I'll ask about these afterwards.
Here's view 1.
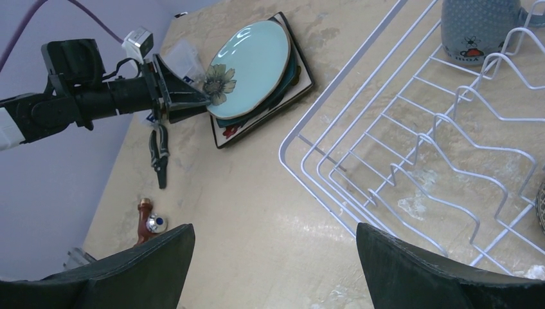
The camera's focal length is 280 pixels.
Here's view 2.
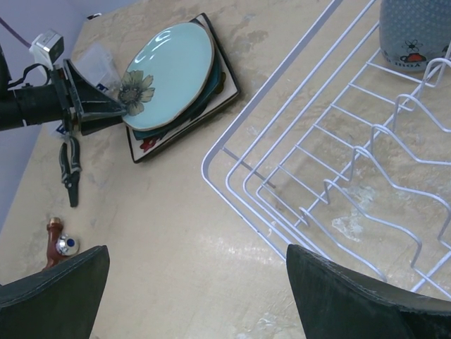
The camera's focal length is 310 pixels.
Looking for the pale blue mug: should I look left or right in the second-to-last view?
Right
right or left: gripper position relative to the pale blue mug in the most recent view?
Left
